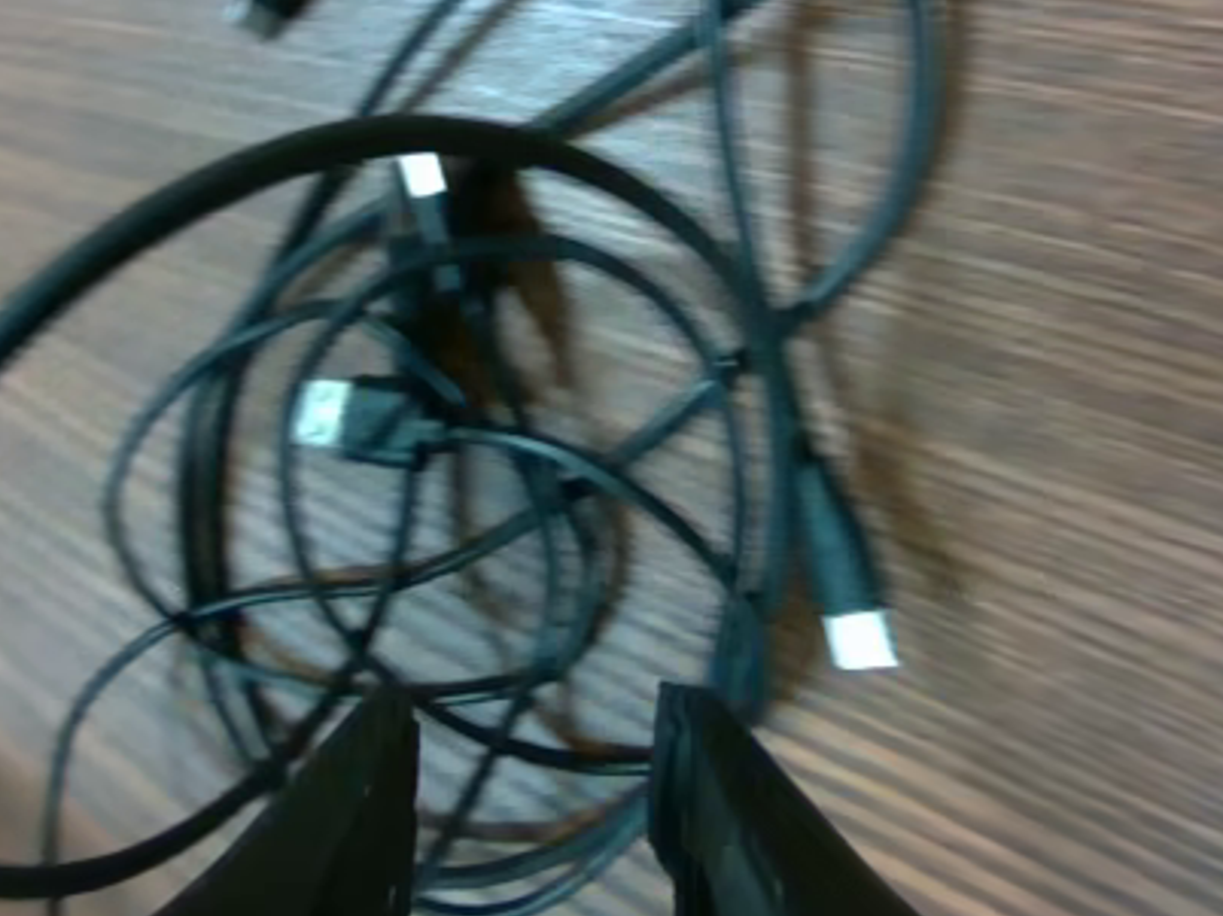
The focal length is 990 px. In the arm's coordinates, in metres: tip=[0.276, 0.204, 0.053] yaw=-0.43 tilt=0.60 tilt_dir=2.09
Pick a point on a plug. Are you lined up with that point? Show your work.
Plug: at (363, 418)
Where the gripper would land if lowered straight down: (747, 568)
Offset right in the picture ~ -0.066 m
Offset up in the picture ~ 0.019 m
Picture right, in the arm's axes = (cos(yaw), sin(yaw)) = (cos(-0.43), sin(-0.43)) = (0.909, -0.417)
Picture up, in the arm's axes = (-sin(yaw), cos(yaw)) = (0.417, 0.909)
Move = offset right * picture right + offset up * picture up = -0.066 * (0.909, -0.417) + 0.019 * (0.417, 0.909) = (-0.052, 0.045) m
Target = tip + move = (0.276, 0.204) + (-0.052, 0.045) = (0.224, 0.249) m
Length of the move = sqrt((-0.052)**2 + 0.045**2) = 0.069 m
Lined up (within 0.02 m)? 0.069 >= 0.02, so no
